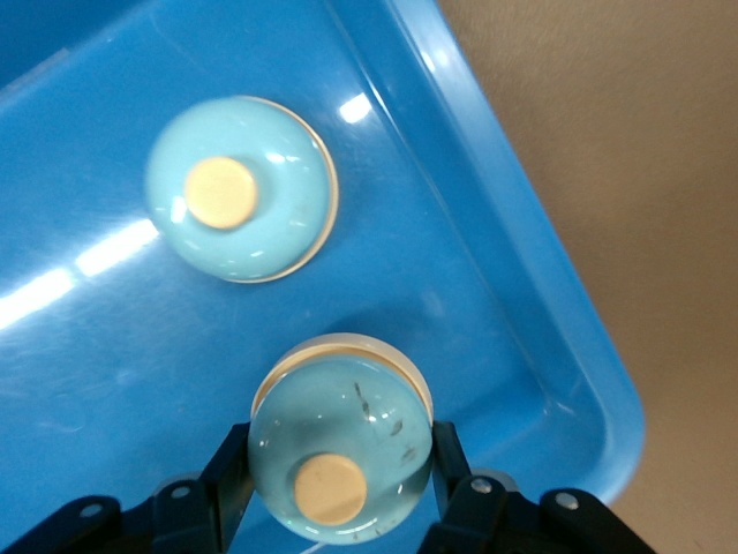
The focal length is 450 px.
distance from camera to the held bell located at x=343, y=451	12.4 centimeters.
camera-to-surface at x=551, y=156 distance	17.2 centimeters.
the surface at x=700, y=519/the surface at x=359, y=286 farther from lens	The surface at x=700, y=519.
